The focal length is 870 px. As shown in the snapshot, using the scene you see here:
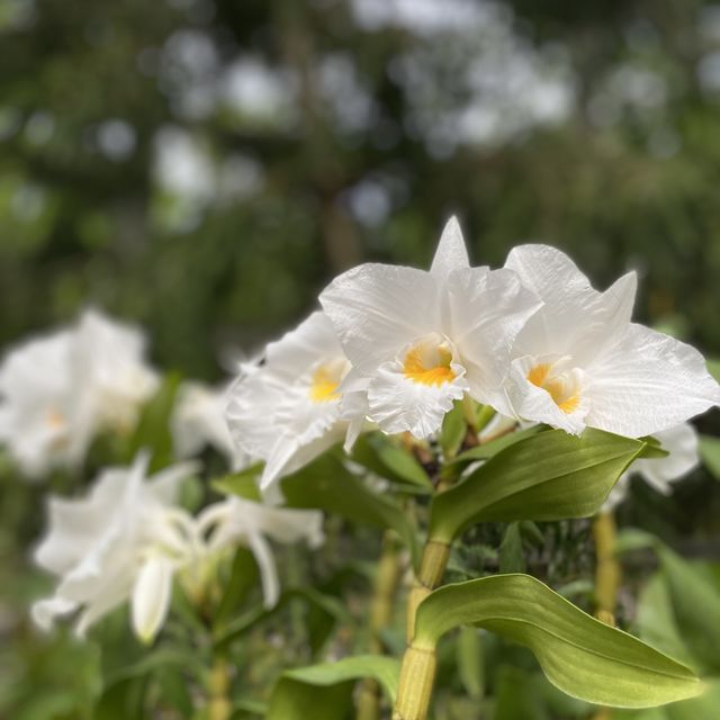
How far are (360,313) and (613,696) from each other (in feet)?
0.53

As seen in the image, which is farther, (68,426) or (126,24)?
(126,24)

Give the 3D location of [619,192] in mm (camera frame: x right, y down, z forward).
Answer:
(518, -334, 1745)

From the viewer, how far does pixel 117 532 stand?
480 millimetres

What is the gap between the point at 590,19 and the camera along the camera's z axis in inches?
99.7

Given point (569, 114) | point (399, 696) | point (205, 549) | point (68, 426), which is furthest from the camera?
point (569, 114)

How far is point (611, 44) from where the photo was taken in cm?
258

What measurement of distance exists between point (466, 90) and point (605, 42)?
0.65 metres

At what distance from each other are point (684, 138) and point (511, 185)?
0.49 meters

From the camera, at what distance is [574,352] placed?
34 cm

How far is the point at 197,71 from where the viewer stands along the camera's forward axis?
2330 mm

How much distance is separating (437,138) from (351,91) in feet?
0.93

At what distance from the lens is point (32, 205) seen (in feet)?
7.97

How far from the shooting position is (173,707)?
1.73 feet

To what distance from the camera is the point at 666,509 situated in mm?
613

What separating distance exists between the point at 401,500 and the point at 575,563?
9cm

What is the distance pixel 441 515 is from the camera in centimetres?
35

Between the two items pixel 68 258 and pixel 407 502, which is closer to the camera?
pixel 407 502

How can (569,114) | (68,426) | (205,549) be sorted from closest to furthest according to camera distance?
(205,549) → (68,426) → (569,114)

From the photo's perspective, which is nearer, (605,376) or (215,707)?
(605,376)

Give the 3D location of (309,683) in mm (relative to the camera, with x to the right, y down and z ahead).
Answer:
(-22, 144, 390)

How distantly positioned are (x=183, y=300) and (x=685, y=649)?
4.97 feet

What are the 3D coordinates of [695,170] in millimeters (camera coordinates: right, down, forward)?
(662, -374, 1722)
